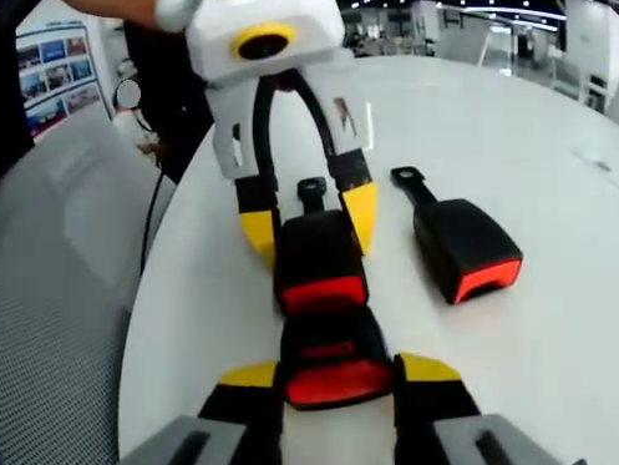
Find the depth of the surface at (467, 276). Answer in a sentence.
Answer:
From where the picture was taken, the surface at (467, 276) is about 0.115 meters away.
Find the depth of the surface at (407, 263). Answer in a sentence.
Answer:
From where the picture was taken, the surface at (407, 263) is about 0.165 meters away.
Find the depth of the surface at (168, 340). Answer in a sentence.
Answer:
From where the picture was taken, the surface at (168, 340) is about 0.155 meters away.
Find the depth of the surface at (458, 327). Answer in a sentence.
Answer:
From where the picture was taken, the surface at (458, 327) is about 0.122 meters away.
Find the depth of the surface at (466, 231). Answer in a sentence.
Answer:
From where the picture was taken, the surface at (466, 231) is about 0.134 meters away.
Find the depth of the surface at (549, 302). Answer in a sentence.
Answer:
From where the picture was taken, the surface at (549, 302) is about 0.111 meters away.
